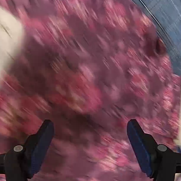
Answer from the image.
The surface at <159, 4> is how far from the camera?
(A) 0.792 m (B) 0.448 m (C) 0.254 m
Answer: C
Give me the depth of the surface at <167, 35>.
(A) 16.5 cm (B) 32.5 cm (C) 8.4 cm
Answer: B
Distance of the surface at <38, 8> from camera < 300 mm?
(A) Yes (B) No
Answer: A
